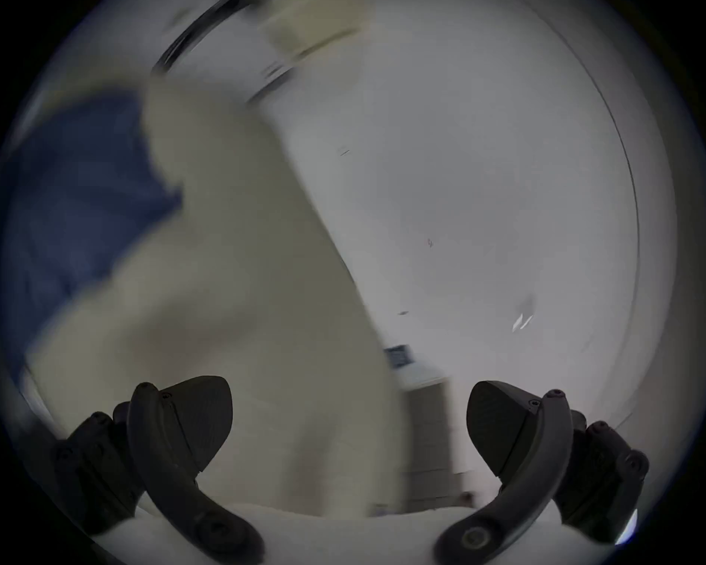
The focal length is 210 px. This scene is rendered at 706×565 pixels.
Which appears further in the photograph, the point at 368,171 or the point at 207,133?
the point at 368,171

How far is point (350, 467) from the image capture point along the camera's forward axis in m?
0.53

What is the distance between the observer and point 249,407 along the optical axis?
0.995ft

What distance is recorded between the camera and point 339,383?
2.140 feet

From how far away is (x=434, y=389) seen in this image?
123.2cm

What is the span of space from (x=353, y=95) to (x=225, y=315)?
119.3cm

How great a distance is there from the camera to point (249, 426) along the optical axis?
0.936 feet

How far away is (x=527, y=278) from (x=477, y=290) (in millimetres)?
363

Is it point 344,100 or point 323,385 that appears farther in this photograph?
point 344,100

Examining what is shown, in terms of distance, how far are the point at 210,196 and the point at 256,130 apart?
0.44m

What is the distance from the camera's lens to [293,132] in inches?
36.90

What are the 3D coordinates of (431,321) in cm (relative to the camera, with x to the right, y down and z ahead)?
(47.8, 23.9, 121.7)

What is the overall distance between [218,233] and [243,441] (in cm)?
38.1

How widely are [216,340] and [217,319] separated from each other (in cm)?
3.6

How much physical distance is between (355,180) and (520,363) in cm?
172.8

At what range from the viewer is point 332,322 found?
2.468 ft

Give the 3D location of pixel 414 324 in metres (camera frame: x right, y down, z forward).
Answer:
(0.378, 0.256, 1.240)

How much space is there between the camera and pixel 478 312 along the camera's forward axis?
3.760ft

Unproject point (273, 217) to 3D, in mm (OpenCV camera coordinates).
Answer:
(-226, -186, 558)

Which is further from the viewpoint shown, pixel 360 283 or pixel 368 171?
pixel 360 283

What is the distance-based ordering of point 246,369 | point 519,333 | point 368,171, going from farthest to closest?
point 519,333
point 368,171
point 246,369

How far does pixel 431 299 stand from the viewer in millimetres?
1168

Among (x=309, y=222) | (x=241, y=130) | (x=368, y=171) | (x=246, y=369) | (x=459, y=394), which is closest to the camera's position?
(x=246, y=369)
